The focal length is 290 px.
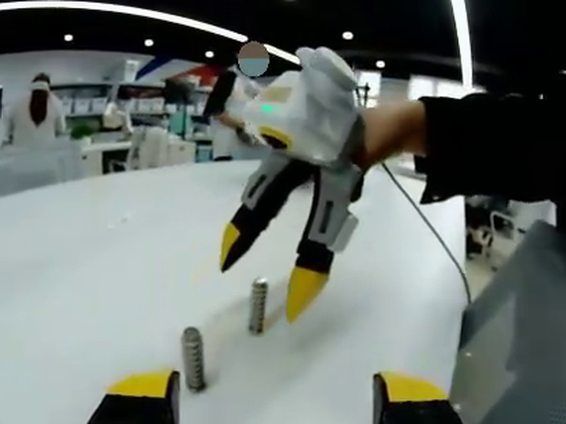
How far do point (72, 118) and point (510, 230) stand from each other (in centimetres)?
644.3

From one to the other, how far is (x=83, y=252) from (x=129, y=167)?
2741 millimetres

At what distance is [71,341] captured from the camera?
0.200 meters

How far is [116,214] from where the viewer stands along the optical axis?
22.49 inches

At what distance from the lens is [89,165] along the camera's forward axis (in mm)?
2422

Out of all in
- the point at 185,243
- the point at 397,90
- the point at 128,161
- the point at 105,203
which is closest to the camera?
the point at 185,243

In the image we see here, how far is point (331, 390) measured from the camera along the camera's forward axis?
19.8cm

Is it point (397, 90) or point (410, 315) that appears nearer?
point (410, 315)

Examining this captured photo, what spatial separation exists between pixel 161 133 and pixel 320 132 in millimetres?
3074

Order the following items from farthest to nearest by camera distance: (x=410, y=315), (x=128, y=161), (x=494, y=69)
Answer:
(x=494, y=69) > (x=128, y=161) > (x=410, y=315)

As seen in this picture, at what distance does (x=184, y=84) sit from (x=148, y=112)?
1156 mm

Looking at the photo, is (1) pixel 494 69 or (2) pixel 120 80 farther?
(2) pixel 120 80

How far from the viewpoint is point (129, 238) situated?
449mm

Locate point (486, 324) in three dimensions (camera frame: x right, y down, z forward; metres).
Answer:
(0.247, 0.129, 0.264)

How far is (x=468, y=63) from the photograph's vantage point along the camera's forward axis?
10.486 feet

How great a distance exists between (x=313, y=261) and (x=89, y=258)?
1.148 ft

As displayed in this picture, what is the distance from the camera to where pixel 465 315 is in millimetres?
324

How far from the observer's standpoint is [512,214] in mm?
2759

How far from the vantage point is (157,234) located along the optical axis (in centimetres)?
48.2

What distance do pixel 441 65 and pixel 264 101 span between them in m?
4.911

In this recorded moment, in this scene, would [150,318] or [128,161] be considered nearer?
[150,318]

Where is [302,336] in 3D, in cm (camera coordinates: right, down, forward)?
(2.0, 12.3, 26.6)

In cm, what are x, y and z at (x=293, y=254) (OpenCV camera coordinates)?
(1.6, 6.8, 45.7)
